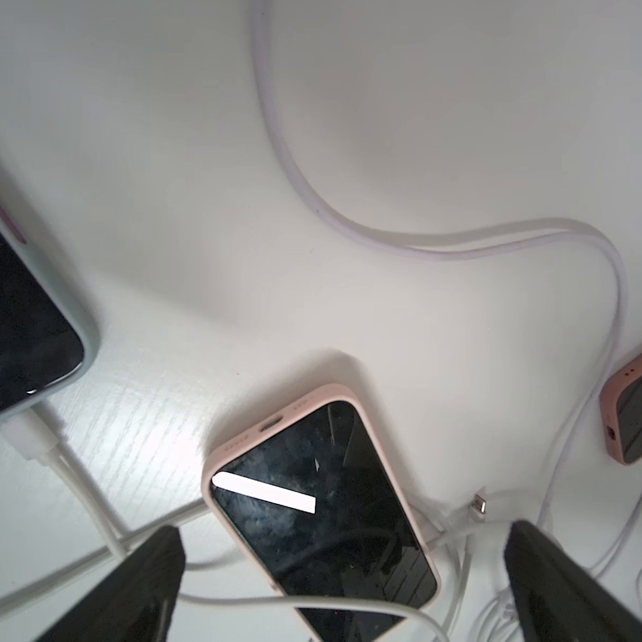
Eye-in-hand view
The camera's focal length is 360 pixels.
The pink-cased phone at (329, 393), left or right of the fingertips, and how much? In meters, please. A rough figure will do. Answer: Left 0.01 m.
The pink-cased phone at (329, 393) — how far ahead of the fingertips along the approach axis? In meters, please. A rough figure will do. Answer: 0.07 m.
